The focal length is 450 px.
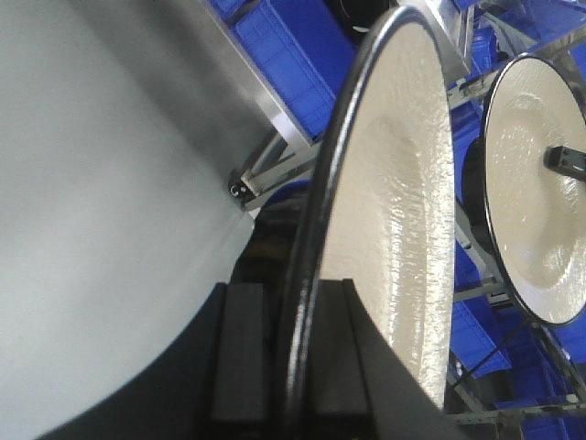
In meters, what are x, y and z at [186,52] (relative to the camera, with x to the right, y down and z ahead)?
(-0.368, -0.564, 1.722)

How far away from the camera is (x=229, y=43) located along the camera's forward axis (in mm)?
1220

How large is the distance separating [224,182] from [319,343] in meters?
1.57

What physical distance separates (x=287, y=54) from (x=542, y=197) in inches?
35.02

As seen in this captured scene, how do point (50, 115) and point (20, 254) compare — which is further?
point (50, 115)

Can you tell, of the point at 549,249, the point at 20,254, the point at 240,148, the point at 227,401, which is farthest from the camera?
the point at 240,148

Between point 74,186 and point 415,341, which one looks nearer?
point 415,341

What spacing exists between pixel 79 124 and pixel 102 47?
0.30 metres

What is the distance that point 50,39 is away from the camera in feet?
4.25

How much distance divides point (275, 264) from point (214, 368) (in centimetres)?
4.9

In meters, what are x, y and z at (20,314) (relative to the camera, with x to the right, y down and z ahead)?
(-0.590, 0.257, 1.017)

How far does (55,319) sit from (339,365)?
1.16m

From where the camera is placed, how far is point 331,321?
0.10m

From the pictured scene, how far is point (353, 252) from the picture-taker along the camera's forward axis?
0.19 metres

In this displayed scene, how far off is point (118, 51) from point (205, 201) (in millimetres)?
560

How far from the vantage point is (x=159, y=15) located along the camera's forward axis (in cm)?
168.0

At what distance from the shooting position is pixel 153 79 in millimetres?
1545

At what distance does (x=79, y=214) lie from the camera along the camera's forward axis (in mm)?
1193

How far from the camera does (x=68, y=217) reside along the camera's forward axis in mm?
1167

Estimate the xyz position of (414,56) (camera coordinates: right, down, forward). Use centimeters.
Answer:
(5.1, -5.6, 17.6)

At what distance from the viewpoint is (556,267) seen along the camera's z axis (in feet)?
1.47

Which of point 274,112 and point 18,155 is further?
point 274,112

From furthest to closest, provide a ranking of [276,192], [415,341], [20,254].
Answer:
[20,254], [415,341], [276,192]
